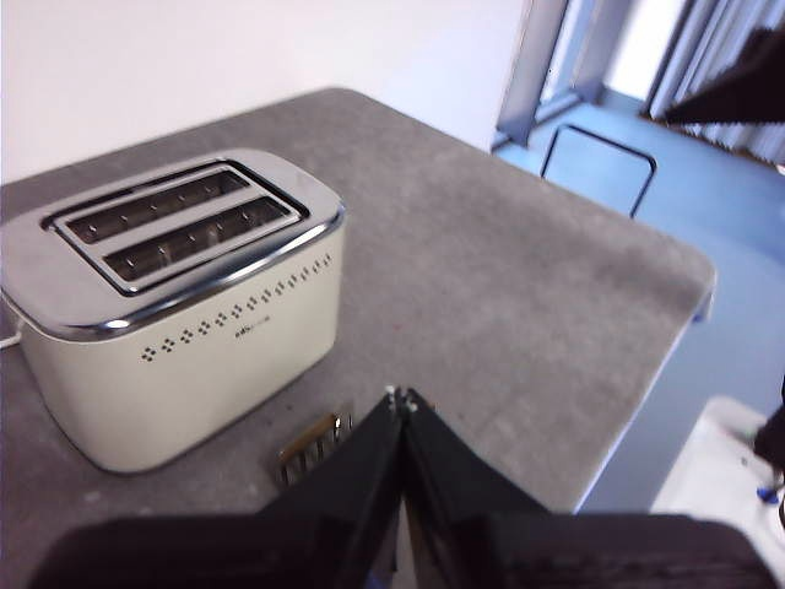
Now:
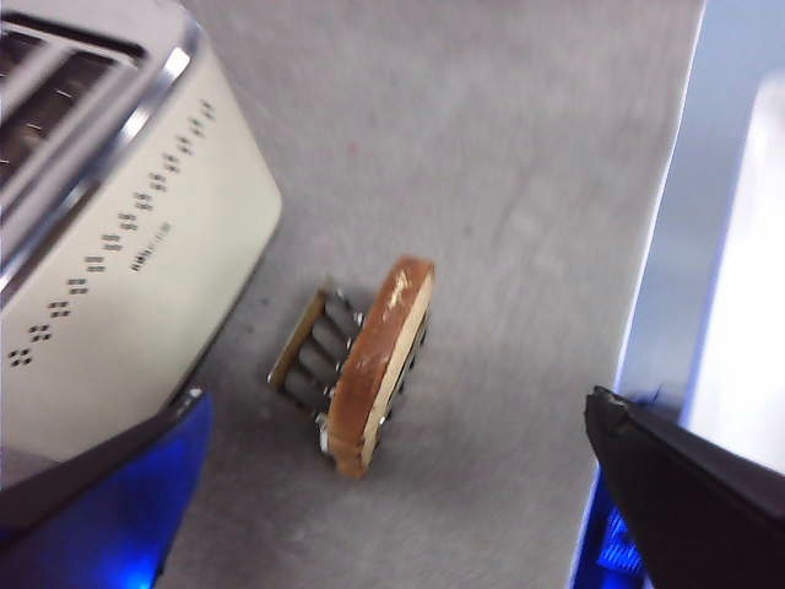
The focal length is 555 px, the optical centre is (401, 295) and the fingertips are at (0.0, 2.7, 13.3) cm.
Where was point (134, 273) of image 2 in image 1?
[234, 337]
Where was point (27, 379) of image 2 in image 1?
[142, 372]
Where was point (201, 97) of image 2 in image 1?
[327, 250]
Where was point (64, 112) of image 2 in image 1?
[242, 227]
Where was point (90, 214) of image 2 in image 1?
[236, 288]
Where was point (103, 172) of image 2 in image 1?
[254, 268]
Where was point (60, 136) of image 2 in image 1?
[237, 240]
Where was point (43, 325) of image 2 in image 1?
[172, 342]
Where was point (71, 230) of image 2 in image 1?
[222, 292]
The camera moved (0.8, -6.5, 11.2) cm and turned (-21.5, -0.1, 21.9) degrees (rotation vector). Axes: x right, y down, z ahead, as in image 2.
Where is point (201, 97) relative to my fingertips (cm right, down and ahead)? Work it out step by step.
Match in image 1: (327, 250)
Lens distortion: small
Corrected for the turn = (327, 250) rotated by (21.5, 0.1, -21.9) degrees = (266, 64)
Disparity in x = 266 - 201 = 65 px
Pixels from centre = 266 - 401 = -135 px
Depth = (focal length · move right - pixels from centre · move ahead) / disparity = (555 · 0.8 - (-135) · 11.2) / 65 = (444 - (-1512)) / 65 = 1956 / 65 = 30.1 cm
Right of the camera ≈ -10.7 cm
Down from the camera ≈ -10.6 cm
Offset = (right, down, depth) - fingertips = (-10.7, -10.6, 30.1) - (0.0, 2.7, 13.3) = (-10.7, -13.3, 16.8) cm
Would closing now pinch that exact spot? no
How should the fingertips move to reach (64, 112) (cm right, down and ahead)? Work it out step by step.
Match in image 1: (242, 227)
Lens distortion: small
Corrected for the turn = (242, 227) rotated by (21.5, 0.1, -21.9) degrees = (169, 76)
Disparity in x = 169 - 64 = 105 px
Pixels from centre = 169 - 401 = -232 px
Depth = (focal length · move right - pixels from centre · move ahead) / disparity = (555 · 0.8 - (-232) · 11.2) / 105 = (444 - (-2598.4)) / 105 = 3042.4 / 105 = 29.0 cm
Right of the camera = (x - centre x) · depth / focal length = (64 - 401) · 29.0 / 555 = -17.6 cm
Down from the camera = (y - centre y) · depth / focal length = (112 - 295) · 29.0 / 555 = -9.6 cm
Offset = (right, down, depth) - fingertips = (-17.6, -9.6, 29.0) - (0.0, 2.7, 13.3) = (-17.6, -12.3, 15.7) cm
Would closing now pinch that exact spot? no
